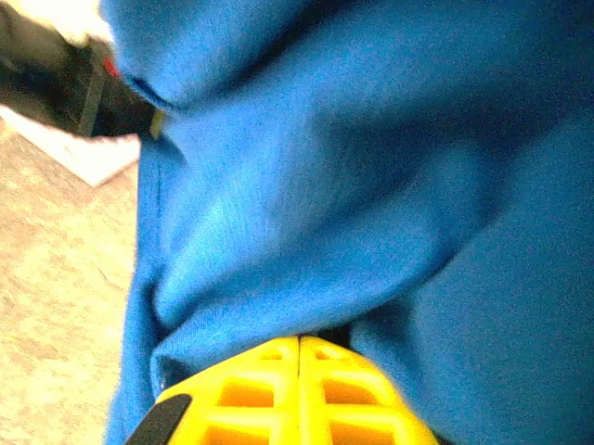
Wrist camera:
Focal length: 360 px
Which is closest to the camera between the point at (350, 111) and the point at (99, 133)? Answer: The point at (350, 111) is nearer.
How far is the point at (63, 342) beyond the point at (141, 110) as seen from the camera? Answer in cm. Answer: The point at (63, 342) is 8.2 centimeters farther back.
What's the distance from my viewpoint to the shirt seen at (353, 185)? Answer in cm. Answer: 7.4 centimeters.
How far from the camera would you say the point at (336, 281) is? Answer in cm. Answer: Roughly 7.6 centimeters.
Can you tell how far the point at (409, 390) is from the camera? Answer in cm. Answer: Maybe 6.4 centimeters.
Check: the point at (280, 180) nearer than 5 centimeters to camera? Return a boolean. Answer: False
